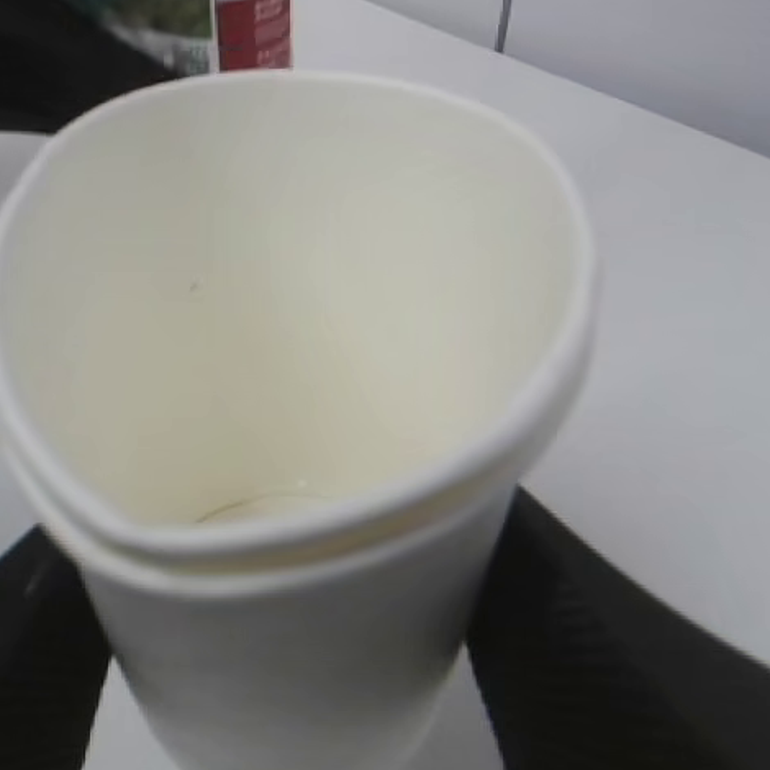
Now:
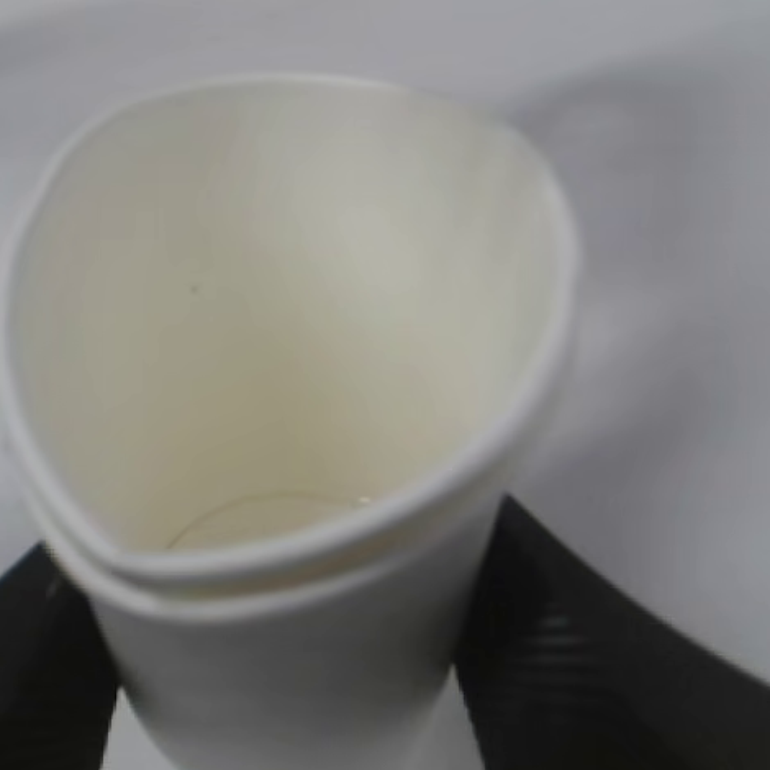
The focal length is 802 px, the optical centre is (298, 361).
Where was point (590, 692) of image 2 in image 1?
on the gripper
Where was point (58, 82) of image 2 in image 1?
out of view
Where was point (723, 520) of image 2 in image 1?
[557, 476]
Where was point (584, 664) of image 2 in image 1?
on the gripper
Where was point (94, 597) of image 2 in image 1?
on the gripper
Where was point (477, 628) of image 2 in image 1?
on the gripper
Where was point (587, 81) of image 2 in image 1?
hidden
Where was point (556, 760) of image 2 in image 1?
on the gripper
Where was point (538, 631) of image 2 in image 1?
on the gripper
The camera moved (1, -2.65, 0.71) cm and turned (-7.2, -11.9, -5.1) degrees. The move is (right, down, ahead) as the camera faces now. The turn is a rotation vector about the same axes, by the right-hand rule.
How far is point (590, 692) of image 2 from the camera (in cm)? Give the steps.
Same point in image 1: it moves with the camera, so can't triangulate
Depth ~ 7.0 cm
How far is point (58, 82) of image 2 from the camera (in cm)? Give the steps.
Same point in image 1: out of view, so can't triangulate
Depth ~ 40.0 cm
